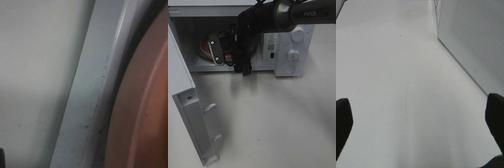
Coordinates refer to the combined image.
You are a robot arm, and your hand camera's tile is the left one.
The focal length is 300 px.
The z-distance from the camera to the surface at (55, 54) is 188 millimetres.
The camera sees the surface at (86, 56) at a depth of 169 millimetres.
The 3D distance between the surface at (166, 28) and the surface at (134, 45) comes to 41 millimetres.
